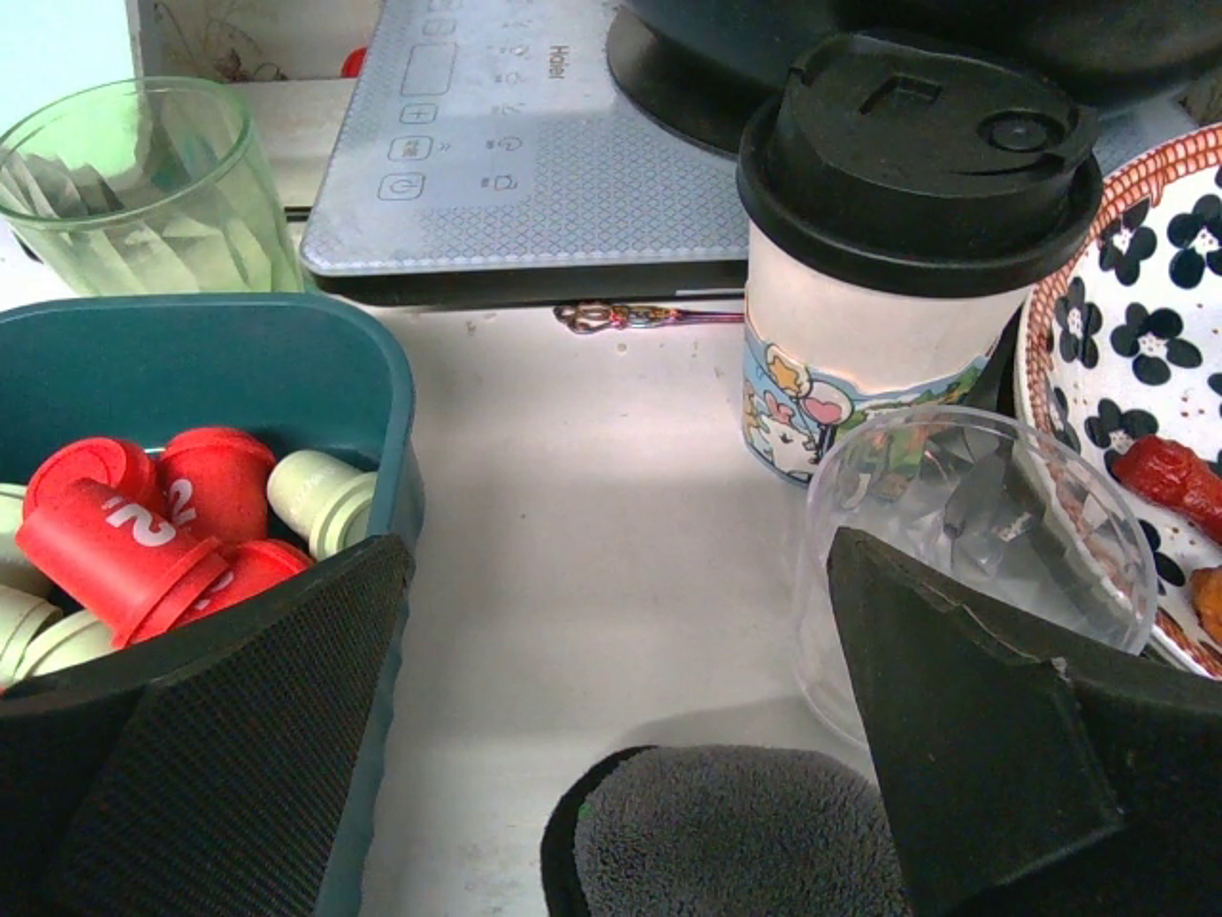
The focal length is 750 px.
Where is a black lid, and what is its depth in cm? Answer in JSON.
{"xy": [919, 167], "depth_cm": 16.5}
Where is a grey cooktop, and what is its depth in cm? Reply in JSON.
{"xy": [493, 153], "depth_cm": 30.2}
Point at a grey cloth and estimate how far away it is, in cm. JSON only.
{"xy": [694, 831], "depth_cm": 16.5}
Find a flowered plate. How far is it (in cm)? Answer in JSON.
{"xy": [1117, 363], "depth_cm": 23.4}
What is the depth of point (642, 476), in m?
0.268
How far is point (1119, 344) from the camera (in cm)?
23.6
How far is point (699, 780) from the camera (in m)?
0.175
